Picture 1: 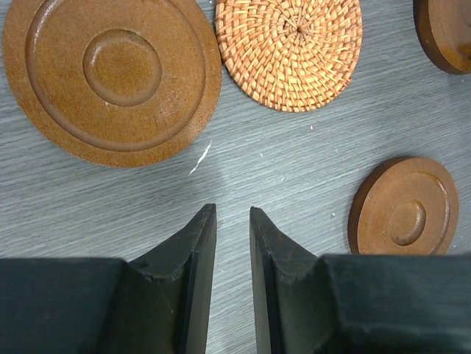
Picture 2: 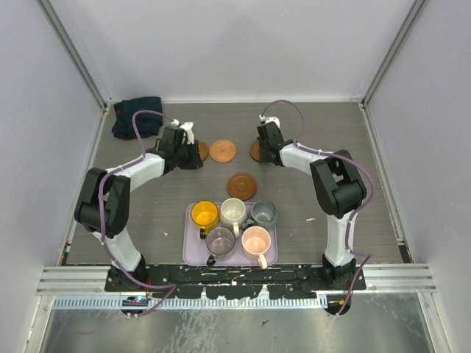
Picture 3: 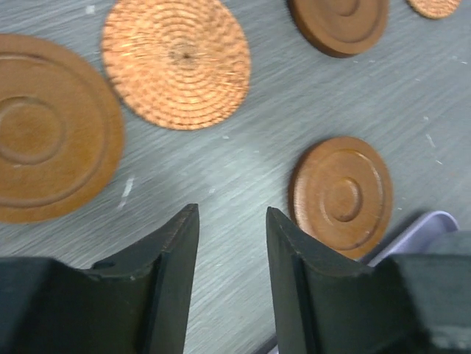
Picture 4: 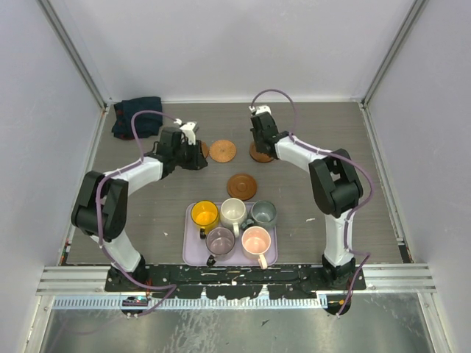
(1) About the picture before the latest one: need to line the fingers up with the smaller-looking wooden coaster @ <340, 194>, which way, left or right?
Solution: right
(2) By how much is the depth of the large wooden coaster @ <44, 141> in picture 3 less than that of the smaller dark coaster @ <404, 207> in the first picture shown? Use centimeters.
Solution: 6.6
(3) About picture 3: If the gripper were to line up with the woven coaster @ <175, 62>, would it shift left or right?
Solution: left
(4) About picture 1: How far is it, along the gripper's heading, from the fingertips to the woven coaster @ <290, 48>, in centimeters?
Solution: 10.2
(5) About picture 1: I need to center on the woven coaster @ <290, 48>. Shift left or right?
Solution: right
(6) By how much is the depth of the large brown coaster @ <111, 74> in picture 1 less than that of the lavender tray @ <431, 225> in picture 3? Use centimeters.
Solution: 13.7
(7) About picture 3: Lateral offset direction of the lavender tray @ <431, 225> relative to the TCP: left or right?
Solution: right
